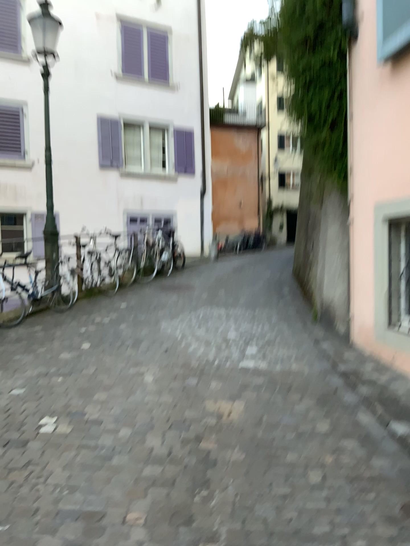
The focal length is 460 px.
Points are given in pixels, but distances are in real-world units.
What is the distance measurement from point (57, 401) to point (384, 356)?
262cm

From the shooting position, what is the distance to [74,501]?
209 centimetres

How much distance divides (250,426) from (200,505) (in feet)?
2.79

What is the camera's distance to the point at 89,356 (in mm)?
4230

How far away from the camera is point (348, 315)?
177 inches

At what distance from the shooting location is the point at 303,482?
2289 mm

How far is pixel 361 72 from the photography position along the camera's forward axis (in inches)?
162

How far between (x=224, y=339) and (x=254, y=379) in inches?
44.5

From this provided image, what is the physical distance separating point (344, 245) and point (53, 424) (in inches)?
127

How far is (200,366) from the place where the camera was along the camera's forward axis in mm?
3980

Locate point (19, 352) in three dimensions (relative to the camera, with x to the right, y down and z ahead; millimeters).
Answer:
(-1756, 807, 4336)

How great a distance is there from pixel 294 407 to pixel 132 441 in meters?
1.17

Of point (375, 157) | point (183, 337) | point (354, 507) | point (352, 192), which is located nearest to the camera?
point (354, 507)

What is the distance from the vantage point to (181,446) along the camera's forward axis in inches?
103

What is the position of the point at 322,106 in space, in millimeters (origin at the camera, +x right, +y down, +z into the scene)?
(1214, -1647, 4684)

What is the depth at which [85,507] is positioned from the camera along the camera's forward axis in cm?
205

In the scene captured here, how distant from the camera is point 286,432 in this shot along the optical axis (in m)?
2.81

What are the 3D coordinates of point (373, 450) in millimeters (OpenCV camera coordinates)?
(972, 1050, 2617)

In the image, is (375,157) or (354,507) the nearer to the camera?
(354,507)

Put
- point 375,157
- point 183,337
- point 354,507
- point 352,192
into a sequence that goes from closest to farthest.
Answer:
point 354,507, point 375,157, point 352,192, point 183,337

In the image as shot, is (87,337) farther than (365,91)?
Yes

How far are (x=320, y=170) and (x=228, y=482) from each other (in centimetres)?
339
